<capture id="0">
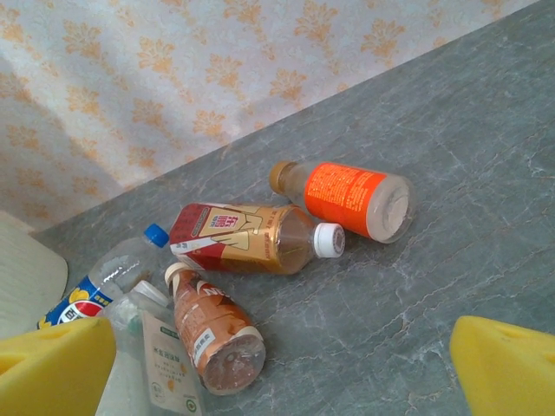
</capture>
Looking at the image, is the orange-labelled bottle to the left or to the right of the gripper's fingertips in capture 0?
right
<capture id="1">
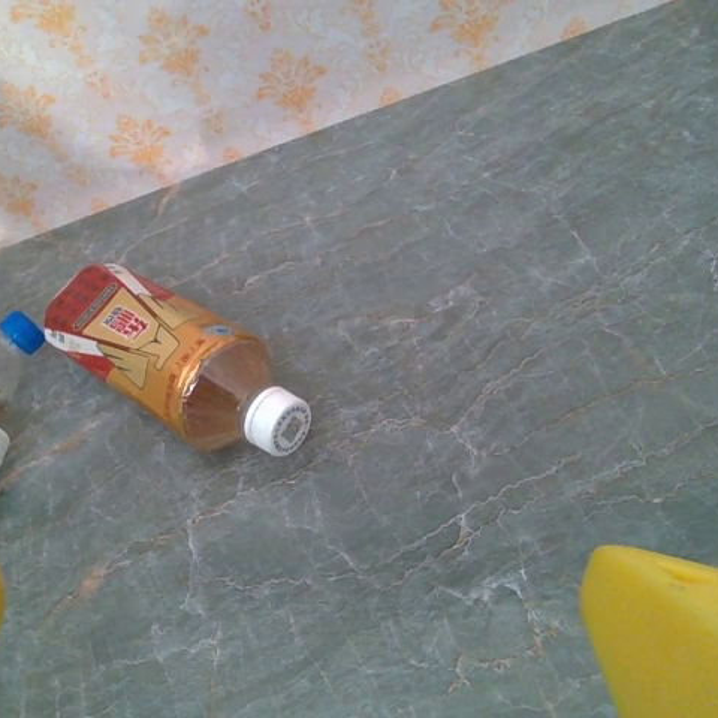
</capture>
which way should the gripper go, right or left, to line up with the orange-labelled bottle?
left
